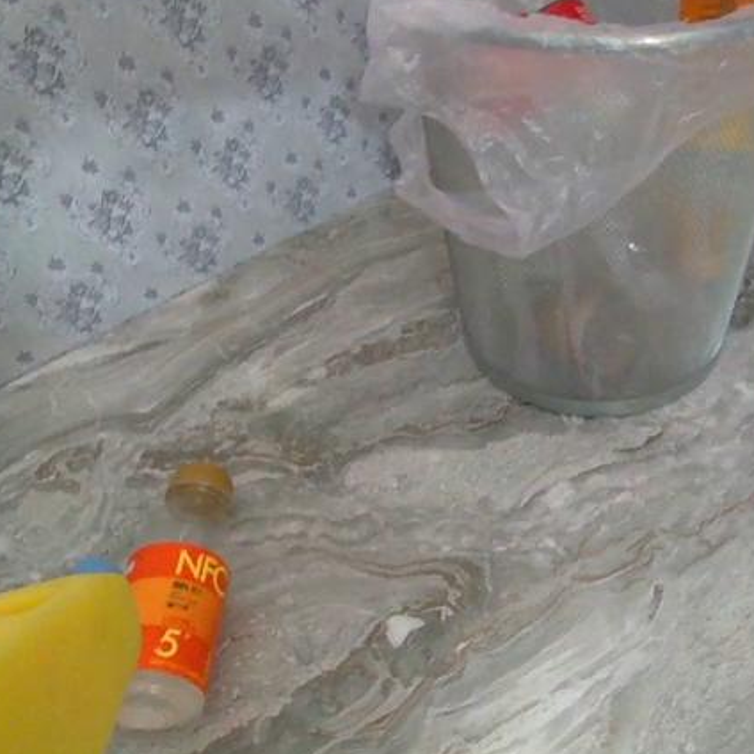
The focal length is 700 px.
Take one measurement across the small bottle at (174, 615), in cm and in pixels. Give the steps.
Actual size ≈ 15.4 cm
Edge pixels: (168, 727), (184, 466)
Apparent size = sqrt((184 - 168)^2 + (727 - 466)^2) = 261 px
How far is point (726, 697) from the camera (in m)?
0.362
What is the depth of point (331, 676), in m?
0.386
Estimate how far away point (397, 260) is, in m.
0.678
